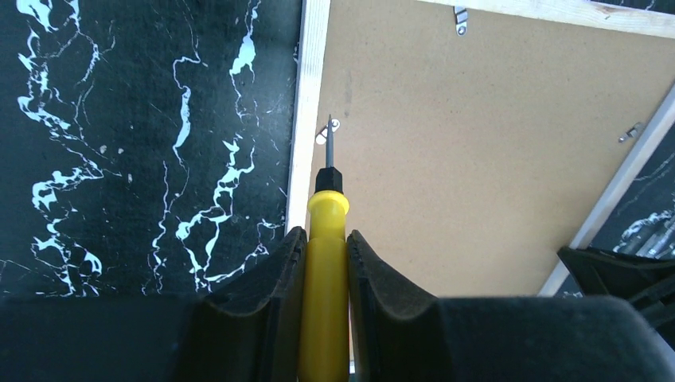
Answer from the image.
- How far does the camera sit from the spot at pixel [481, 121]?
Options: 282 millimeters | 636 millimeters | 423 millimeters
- 282 millimeters
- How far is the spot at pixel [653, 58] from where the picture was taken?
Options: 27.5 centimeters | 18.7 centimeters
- 27.5 centimeters
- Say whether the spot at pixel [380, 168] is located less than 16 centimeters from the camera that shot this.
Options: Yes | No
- No
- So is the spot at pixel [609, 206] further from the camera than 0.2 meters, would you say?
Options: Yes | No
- Yes
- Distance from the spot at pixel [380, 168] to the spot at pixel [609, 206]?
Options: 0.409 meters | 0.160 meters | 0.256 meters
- 0.256 meters
